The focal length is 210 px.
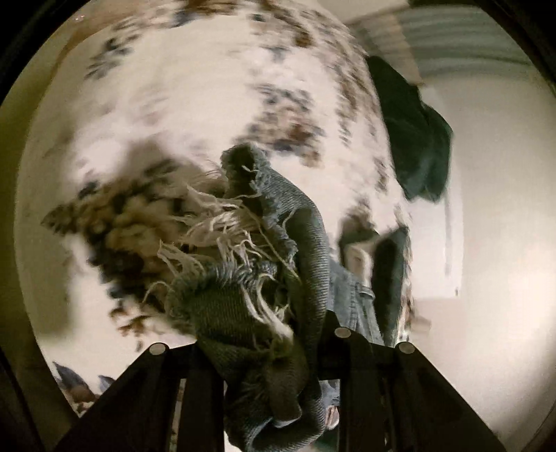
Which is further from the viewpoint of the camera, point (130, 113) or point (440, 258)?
point (440, 258)

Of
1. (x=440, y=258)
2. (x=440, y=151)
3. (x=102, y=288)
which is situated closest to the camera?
(x=102, y=288)

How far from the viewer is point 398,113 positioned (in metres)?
0.940

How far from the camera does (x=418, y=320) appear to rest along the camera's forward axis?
1.451 meters

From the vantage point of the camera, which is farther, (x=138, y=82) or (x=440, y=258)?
(x=440, y=258)

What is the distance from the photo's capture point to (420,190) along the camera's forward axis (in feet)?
3.773

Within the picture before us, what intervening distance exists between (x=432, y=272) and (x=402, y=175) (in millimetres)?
863

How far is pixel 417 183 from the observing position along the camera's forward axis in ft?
3.574

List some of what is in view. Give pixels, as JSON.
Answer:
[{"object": "pants", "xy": [278, 278]}]

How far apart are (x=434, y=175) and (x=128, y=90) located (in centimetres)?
157.5

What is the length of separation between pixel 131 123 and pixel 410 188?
53.11 inches

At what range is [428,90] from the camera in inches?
42.55

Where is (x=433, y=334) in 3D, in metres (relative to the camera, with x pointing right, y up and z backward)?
(1.335, -0.863, -1.354)

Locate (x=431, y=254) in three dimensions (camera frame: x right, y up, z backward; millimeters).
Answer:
(1159, -141, -1326)

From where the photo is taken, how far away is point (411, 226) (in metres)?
1.391

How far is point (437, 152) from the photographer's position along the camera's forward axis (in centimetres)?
105.3

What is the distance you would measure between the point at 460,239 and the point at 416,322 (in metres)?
0.801

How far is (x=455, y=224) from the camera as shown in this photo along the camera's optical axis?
1.200 meters
